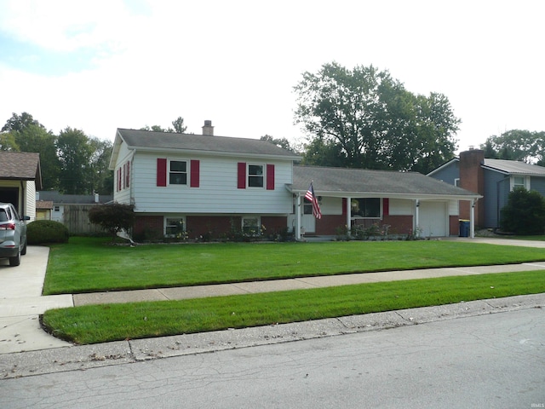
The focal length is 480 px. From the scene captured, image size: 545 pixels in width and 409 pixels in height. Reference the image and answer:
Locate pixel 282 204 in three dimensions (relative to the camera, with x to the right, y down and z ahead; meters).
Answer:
(0.49, 0.02, 23.78)

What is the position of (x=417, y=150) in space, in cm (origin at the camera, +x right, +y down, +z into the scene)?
(1497, -558, 4906)

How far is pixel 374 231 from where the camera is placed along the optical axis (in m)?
24.8

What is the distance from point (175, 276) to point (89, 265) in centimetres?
322

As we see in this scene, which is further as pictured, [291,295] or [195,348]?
[291,295]

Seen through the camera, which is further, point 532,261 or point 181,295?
point 532,261

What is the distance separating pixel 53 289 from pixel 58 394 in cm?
520

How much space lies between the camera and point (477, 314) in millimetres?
8688

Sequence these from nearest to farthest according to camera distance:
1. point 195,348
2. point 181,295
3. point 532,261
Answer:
point 195,348
point 181,295
point 532,261

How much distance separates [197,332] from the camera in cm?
688

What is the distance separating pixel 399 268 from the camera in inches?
522

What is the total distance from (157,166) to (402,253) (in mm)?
11267

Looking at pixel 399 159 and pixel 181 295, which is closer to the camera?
pixel 181 295

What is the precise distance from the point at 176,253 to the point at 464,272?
9.08 meters

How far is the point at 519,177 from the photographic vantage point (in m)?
34.5

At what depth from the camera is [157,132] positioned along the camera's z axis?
971 inches

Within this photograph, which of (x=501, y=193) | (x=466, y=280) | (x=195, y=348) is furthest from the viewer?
(x=501, y=193)

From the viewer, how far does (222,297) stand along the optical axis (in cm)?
890

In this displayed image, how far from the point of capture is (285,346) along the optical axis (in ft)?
21.7

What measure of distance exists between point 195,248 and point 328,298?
1017 centimetres

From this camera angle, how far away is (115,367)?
18.4 ft

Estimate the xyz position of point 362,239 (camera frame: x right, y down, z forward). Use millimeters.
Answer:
(4612, 1814, 24422)

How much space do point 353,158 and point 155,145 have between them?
31.5m
